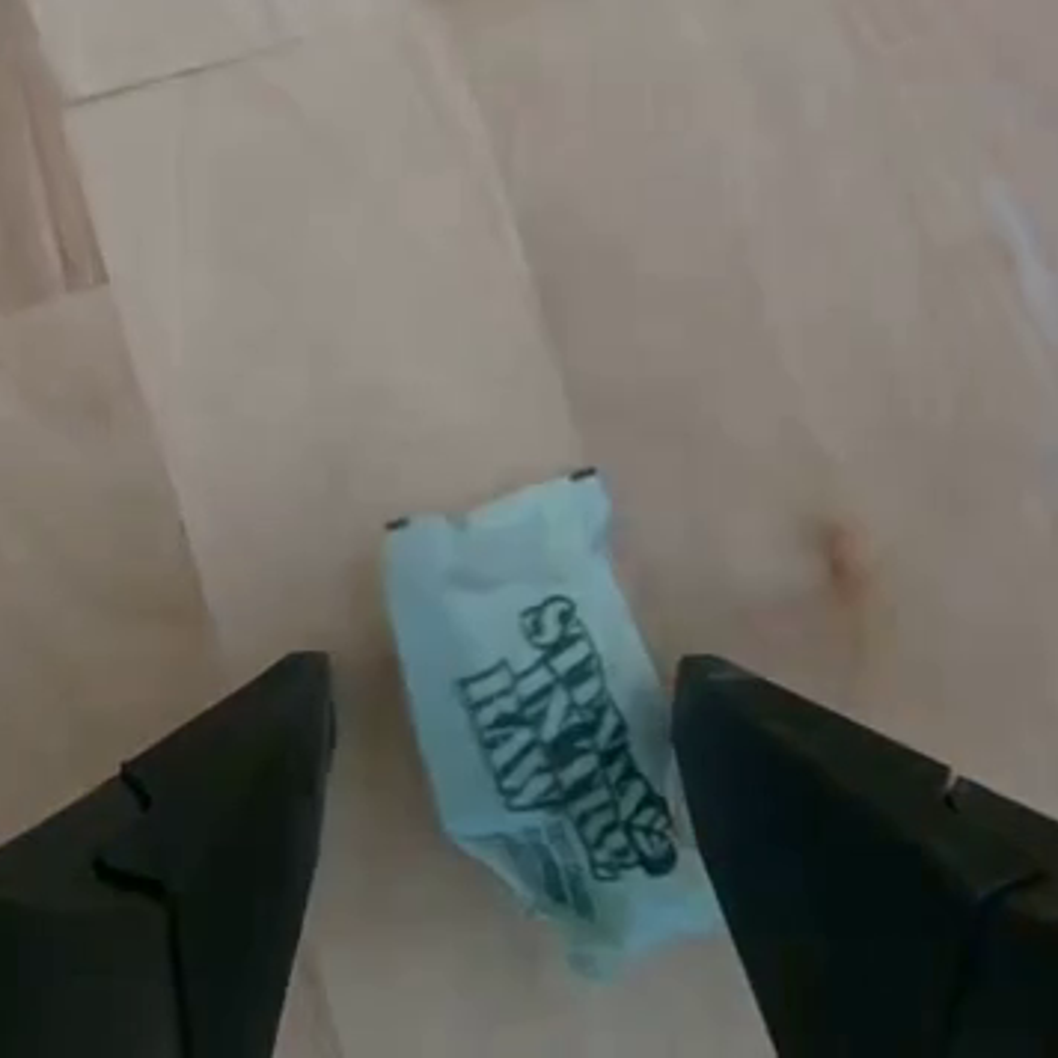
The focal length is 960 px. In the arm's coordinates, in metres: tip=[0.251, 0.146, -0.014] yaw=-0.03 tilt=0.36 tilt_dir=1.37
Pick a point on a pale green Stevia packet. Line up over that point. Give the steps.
Pale green Stevia packet: pixel (545, 735)
Spot straight below the gripper: (497, 690)
Offset right in the image ≈ 0.003 m
Offset up in the image ≈ -0.003 m
Image right, in the arm's axes = (cos(yaw), sin(yaw)) = (cos(-0.03), sin(-0.03)) = (1.000, -0.030)
Image up, in the arm's axes = (-sin(yaw), cos(yaw)) = (0.030, 1.000)
Move = offset right * image right + offset up * image up = 0.003 * (1.000, -0.030) + (-0.003) * (0.030, 1.000) = (0.003, -0.003) m
New position = tip + move = (0.251, 0.146) + (0.003, -0.003) = (0.254, 0.143) m
Length of the move = sqrt(0.003^2 + (-0.003)^2) = 0.004 m
Already lined up (within 0.02 m)? 0.004 < 0.02, so yes
